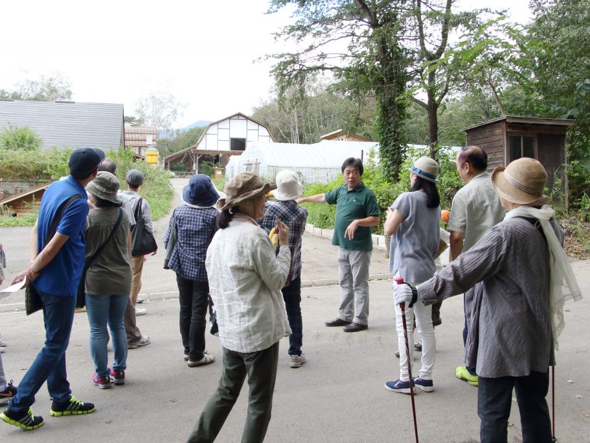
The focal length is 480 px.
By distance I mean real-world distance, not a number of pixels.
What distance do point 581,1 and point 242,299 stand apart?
15.6 m

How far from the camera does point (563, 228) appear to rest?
37.7 feet

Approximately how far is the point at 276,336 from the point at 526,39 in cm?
1337

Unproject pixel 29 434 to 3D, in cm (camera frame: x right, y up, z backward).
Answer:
(-187, -150, -338)

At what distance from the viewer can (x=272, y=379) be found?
2.81m

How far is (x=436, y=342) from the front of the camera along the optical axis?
5379mm

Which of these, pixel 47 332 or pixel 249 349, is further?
pixel 47 332

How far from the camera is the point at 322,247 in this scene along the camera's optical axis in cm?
1160

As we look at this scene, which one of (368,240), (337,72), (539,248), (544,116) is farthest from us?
(337,72)

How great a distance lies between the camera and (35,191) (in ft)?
54.1

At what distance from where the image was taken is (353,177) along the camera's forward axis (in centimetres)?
542

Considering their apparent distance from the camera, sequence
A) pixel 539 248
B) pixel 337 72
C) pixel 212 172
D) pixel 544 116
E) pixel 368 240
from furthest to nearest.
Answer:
pixel 212 172 → pixel 337 72 → pixel 544 116 → pixel 368 240 → pixel 539 248

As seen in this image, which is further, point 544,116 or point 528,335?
point 544,116

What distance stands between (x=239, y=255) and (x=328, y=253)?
821cm

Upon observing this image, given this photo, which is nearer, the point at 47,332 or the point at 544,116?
the point at 47,332

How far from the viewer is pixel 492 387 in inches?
101

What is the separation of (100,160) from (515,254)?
293 centimetres

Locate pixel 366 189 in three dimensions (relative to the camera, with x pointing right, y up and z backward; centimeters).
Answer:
(82, 36, -551)

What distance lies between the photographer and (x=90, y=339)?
13.2 ft

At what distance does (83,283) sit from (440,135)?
23.7 m

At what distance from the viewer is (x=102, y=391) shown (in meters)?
4.14

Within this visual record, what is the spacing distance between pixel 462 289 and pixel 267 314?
3.53 ft

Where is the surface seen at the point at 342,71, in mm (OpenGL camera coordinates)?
(1641, 5131, -16629)
